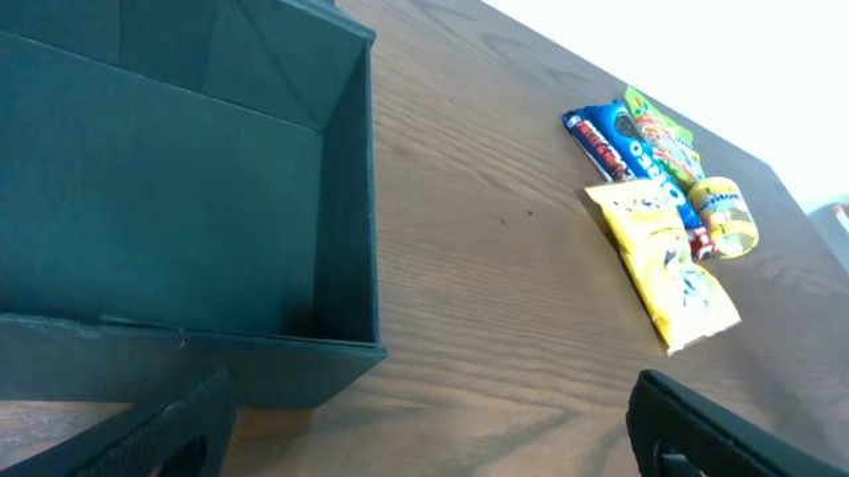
**Question:** Looking at the image, how far left or right of the fingertips is the yellow packet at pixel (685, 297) in centimetres?
**Answer:** right: 22.0 centimetres

**Question:** Looking at the image, how far left or right of the fingertips is the matte black square cardboard box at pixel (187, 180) in centimetres?
**Answer:** left: 12.4 centimetres

**Question:** Would the yellow packet remain out ahead of the end effector after it moves 10 centimetres forward? (yes/no)
**Answer:** yes

